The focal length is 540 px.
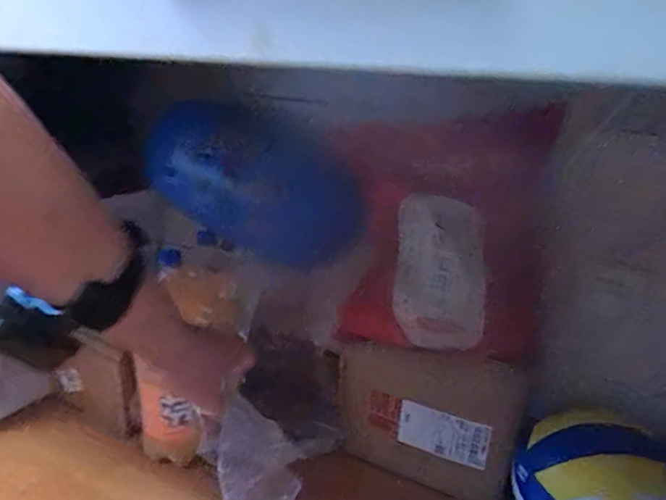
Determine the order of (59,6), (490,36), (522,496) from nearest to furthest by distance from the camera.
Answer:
(490,36)
(59,6)
(522,496)

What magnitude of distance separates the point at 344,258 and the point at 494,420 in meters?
0.300

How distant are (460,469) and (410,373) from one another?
5.97 inches

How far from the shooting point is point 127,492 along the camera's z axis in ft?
2.540

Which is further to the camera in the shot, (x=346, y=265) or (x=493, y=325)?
(x=346, y=265)

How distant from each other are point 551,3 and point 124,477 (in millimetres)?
833

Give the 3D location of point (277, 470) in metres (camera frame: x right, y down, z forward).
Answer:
(-0.075, 0.298, 0.733)

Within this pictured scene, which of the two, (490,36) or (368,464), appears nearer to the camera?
(490,36)

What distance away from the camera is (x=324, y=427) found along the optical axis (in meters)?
0.870

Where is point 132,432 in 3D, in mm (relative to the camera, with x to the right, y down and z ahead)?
(-330, 301, 892)

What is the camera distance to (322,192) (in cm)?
75.1

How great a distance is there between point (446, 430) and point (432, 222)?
0.299 metres

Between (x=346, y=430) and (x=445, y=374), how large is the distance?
0.664 feet

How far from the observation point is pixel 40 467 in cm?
82.0

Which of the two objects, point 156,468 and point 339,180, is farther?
point 156,468

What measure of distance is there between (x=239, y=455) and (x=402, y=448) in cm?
24.2

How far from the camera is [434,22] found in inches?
10.00

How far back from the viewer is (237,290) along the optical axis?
85.8 cm

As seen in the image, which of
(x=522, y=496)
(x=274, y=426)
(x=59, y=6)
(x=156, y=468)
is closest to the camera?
(x=59, y=6)

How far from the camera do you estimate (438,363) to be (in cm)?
75.4

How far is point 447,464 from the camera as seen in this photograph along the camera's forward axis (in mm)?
779

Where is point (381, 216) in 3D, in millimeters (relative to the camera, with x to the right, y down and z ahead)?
(64, -45, 725)

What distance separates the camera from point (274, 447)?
0.742 metres
